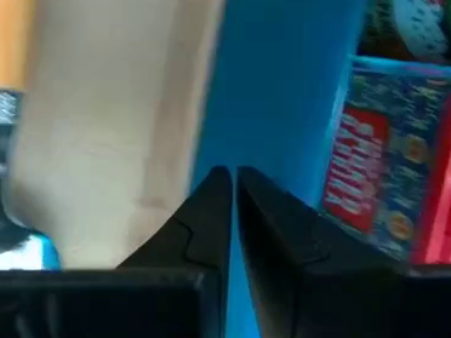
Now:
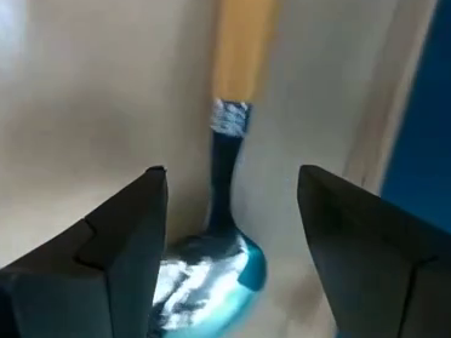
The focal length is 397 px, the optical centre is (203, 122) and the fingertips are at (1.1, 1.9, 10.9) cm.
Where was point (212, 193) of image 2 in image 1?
out of view
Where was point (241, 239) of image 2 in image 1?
[22, 226]
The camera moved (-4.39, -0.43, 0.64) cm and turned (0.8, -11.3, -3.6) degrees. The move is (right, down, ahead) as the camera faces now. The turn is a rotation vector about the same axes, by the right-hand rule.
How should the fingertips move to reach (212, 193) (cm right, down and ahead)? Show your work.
Same point in image 1: out of view, so can't triangulate
Estimated depth ~ 12.4 cm
Right of the camera = (x - centre x) * depth / focal length = (212 - 203) * 12.4 / 397 = 0.3 cm
Down from the camera = (y - centre y) * depth / focal length = (193 - 122) * 12.4 / 397 = 2.2 cm
Offset = (right, down, depth) - fingertips = (0.3, 2.2, 12.4) - (1.1, 1.9, 10.9) = (-0.8, 0.3, 1.5) cm
Would closing now pinch that exact spot? maybe
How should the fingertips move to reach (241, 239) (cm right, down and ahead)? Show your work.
Same point in image 1: (22, 226)
Lens distortion: small
Without the rotation = (22, 226) rotated by (-0.8, 11.3, 3.6) degrees = (104, 216)
Shift in x = 104 - 241 = -137 px
Pixels from centre = 104 - 203 = -99 px
Depth = (focal length * move right - pixels from centre * move ahead) / shift = (397 * (-4.39) - (-99) * 0.64) / (-137) = (-1742.83 - (-63.36)) / (-137) = -1679.47 / (-137) = 12.3 cm
Right of the camera = (x - centre x) * depth / focal length = (241 - 203) * 12.3 / 397 = 1.2 cm
Down from the camera = (y - centre y) * depth / focal length = (239 - 122) * 12.3 / 397 = 3.6 cm
Offset = (right, down, depth) - fingertips = (1.2, 3.6, 12.3) - (1.1, 1.9, 10.9) = (0.1, 1.7, 1.4) cm
Would closing now pinch that exact spot? no
